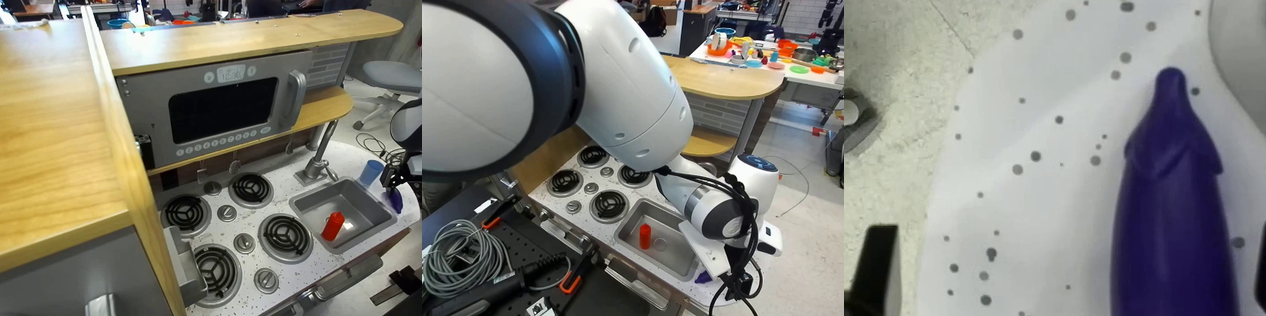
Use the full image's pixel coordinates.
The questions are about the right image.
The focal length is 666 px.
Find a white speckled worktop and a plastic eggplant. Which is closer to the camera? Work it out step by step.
White speckled worktop: at (1027, 223), depth ≈ 18.6 cm
Plastic eggplant: at (1178, 271), depth ≈ 15.1 cm
Compare the depths: 15.1 < 18.6
Closer to the camera: plastic eggplant
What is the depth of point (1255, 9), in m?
0.16
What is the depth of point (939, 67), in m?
0.75
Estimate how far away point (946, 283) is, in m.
0.20
